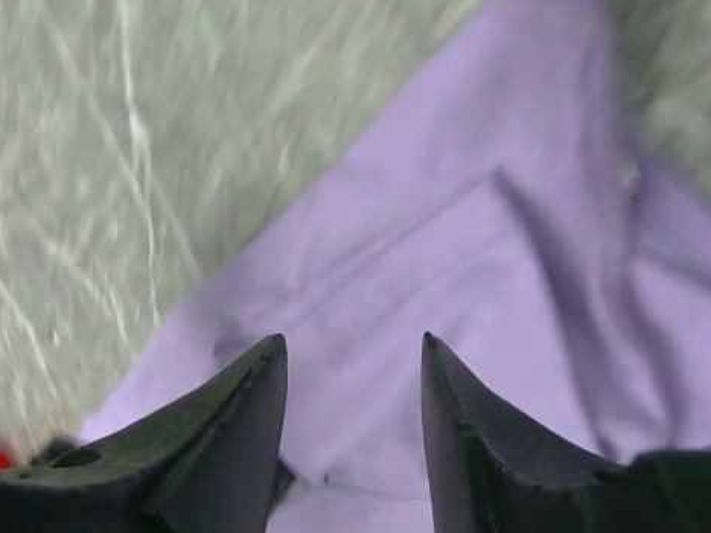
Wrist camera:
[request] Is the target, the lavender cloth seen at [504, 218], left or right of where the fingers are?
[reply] right
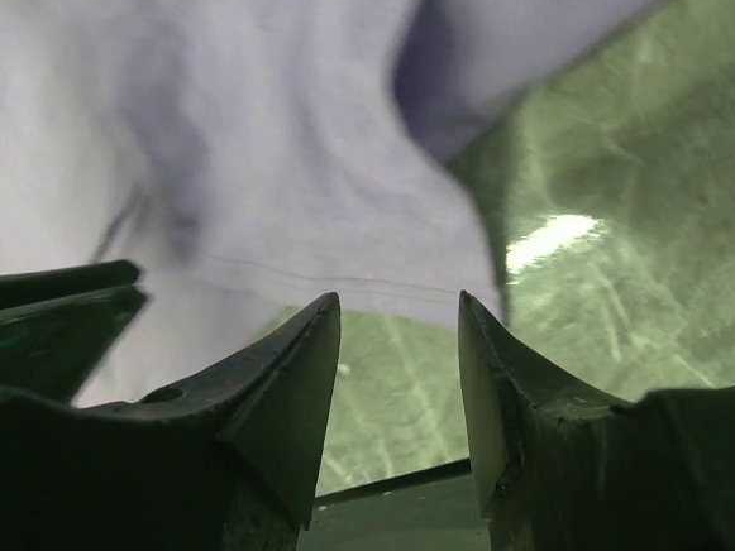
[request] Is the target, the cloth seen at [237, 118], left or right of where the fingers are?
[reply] left
